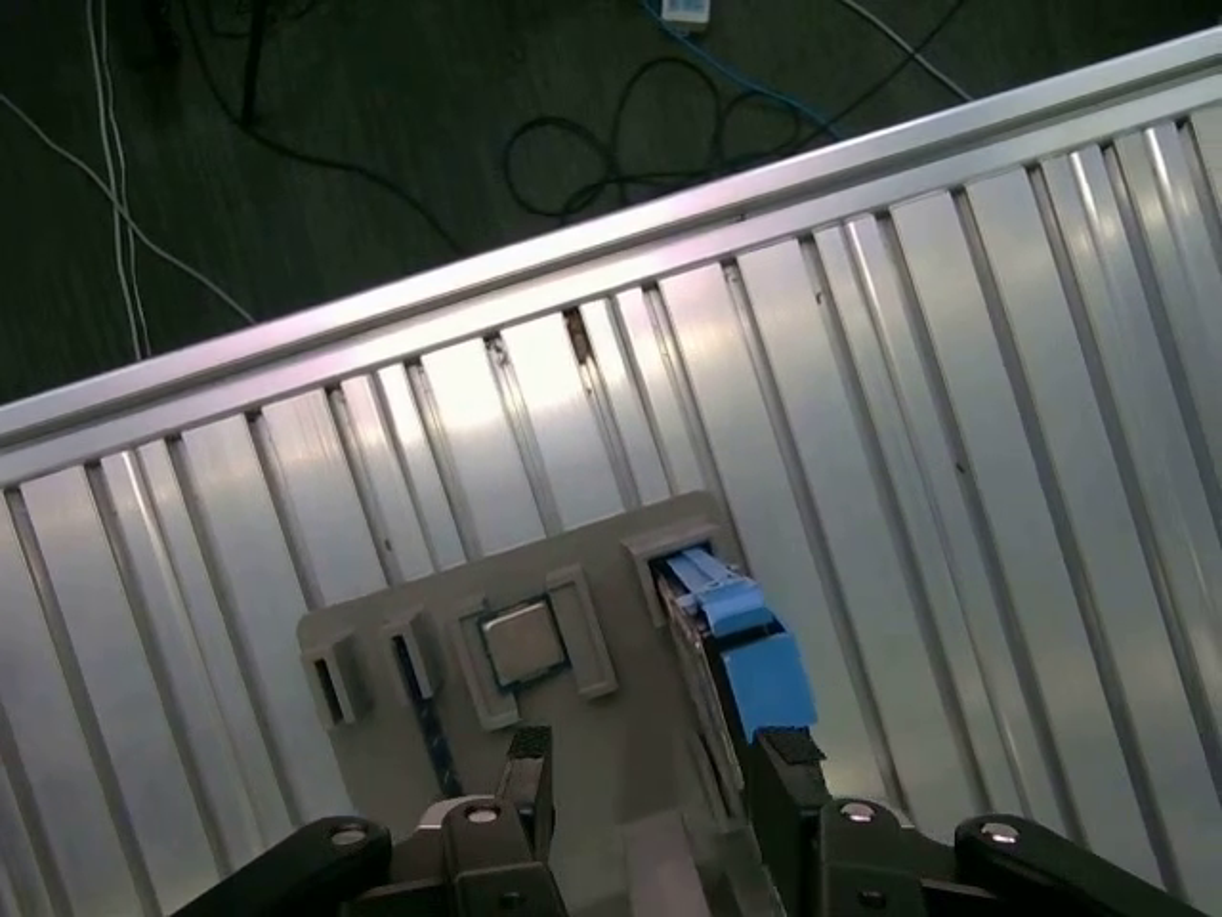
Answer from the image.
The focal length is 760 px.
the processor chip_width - 0.033 m
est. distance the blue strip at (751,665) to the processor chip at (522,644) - 0.163 m
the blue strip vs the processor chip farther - The processor chip
